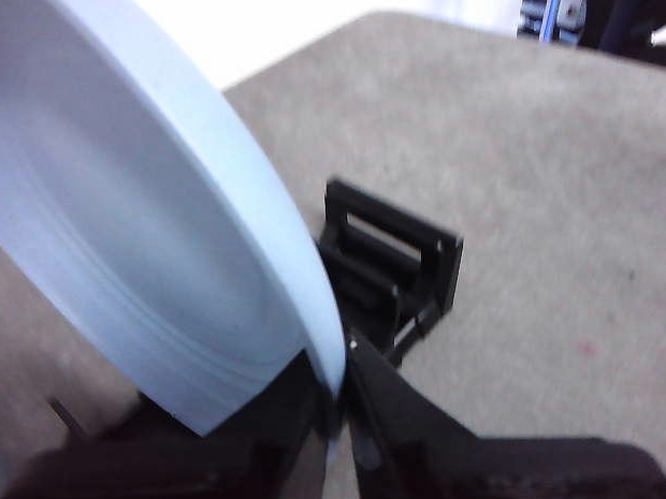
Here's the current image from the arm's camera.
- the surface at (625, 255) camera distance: 15.9 inches
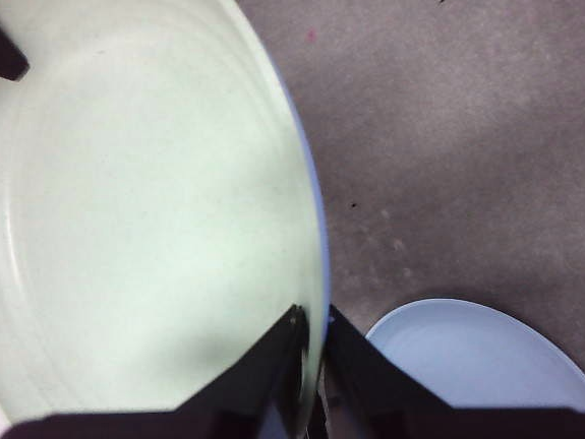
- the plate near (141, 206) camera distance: 7.0 inches
